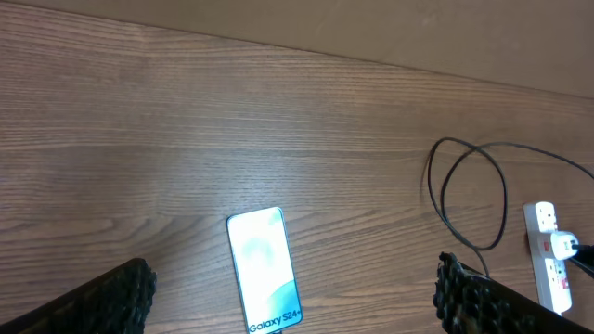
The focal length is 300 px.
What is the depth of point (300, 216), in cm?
43.7
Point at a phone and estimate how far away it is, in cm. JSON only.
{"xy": [256, 228], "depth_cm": 40.2}
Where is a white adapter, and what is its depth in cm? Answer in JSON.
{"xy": [551, 242], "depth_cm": 55.7}
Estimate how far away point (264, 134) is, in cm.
43.7
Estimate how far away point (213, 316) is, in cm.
37.5
